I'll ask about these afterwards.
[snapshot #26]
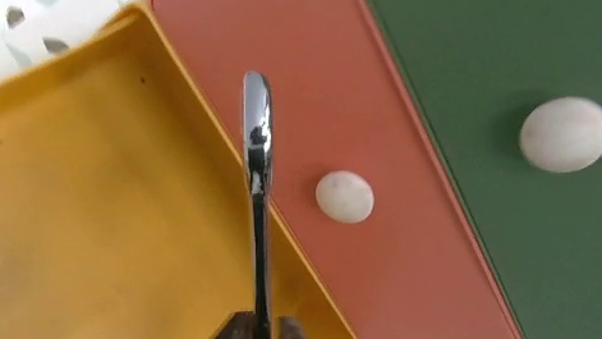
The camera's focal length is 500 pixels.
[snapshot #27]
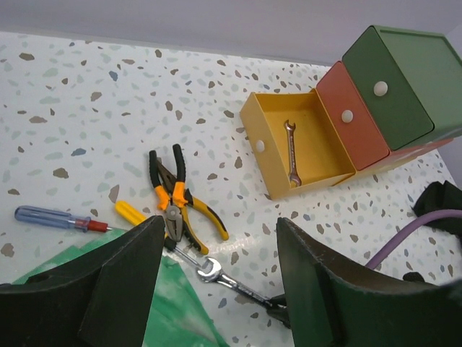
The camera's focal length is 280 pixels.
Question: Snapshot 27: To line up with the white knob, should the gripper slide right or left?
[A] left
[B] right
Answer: B

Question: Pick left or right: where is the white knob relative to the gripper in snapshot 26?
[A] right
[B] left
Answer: A

